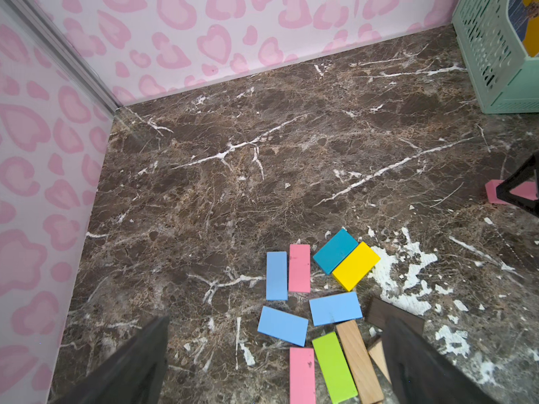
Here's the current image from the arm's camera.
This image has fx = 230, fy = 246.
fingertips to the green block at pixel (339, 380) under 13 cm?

No

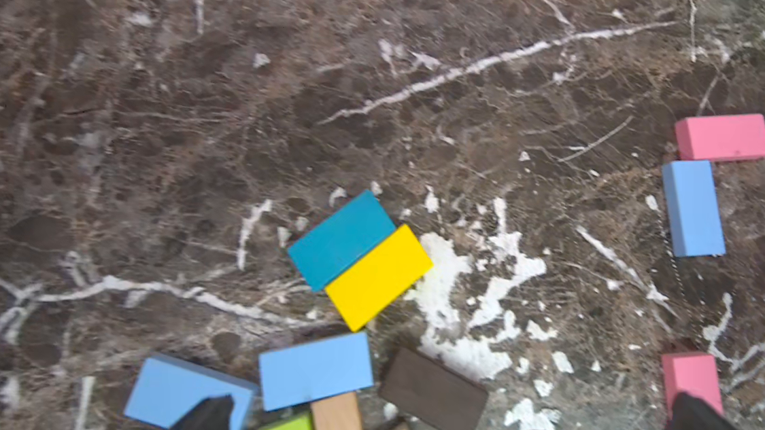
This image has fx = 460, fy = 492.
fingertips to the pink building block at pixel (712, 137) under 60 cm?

Yes

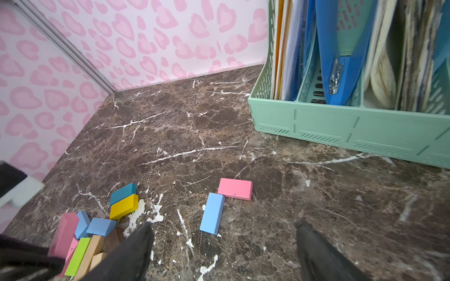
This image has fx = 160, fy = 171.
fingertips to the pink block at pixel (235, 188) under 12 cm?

No

